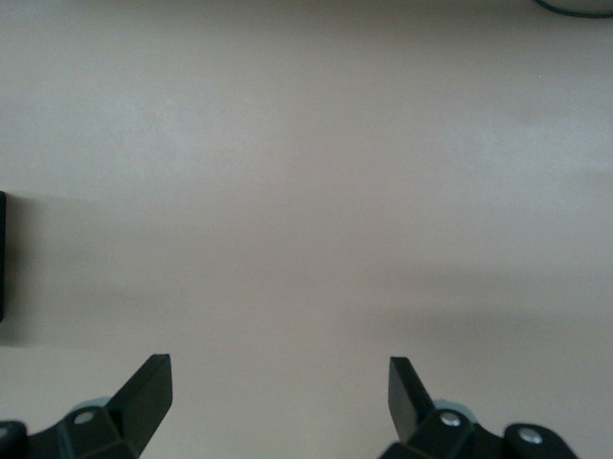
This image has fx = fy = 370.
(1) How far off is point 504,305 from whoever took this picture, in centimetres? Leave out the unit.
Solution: 56.1
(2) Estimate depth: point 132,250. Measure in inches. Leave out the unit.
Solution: 22.2
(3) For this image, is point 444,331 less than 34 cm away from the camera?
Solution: No
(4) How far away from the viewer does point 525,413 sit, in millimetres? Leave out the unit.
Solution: 577
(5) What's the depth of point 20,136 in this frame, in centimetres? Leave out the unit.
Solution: 54.7
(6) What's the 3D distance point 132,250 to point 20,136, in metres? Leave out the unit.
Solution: 0.235
